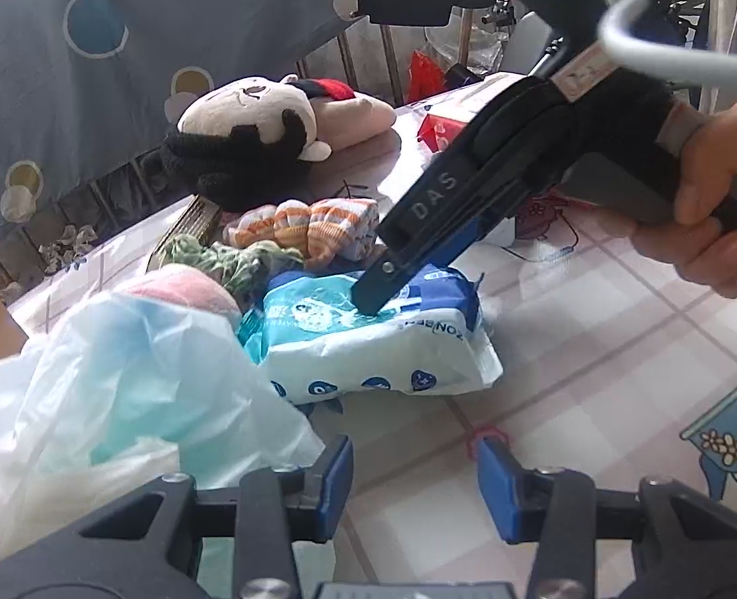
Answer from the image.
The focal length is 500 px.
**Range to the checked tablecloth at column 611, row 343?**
~243 millimetres.

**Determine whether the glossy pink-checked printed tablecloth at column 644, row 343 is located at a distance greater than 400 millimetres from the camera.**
No.

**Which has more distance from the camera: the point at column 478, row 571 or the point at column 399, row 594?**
The point at column 478, row 571.

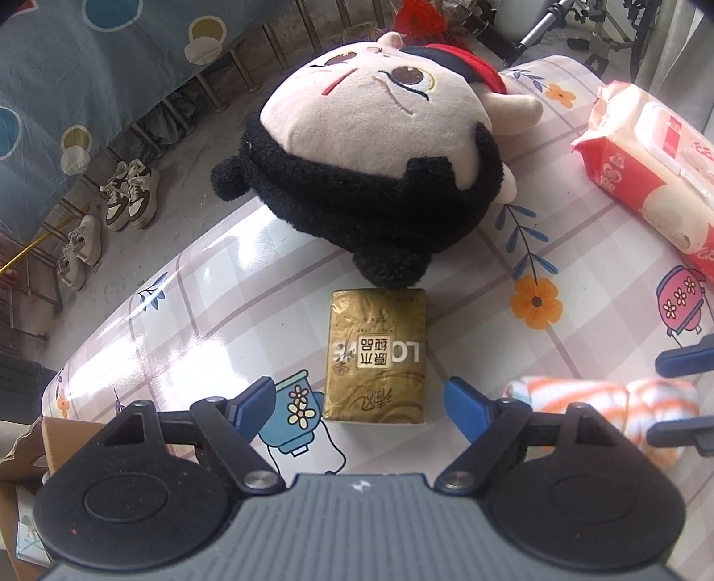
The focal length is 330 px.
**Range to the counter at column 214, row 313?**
~231 millimetres.

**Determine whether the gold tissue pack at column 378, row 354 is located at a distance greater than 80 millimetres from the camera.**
Yes.

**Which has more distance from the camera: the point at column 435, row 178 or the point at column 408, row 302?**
The point at column 408, row 302.

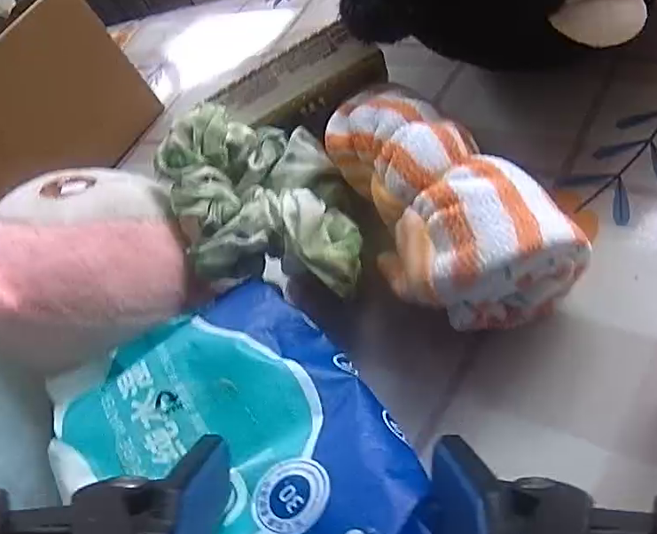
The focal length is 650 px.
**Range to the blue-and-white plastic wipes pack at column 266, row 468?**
~130 millimetres.

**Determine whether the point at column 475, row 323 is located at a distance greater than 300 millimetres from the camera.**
No.

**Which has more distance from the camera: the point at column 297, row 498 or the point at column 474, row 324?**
The point at column 474, row 324.

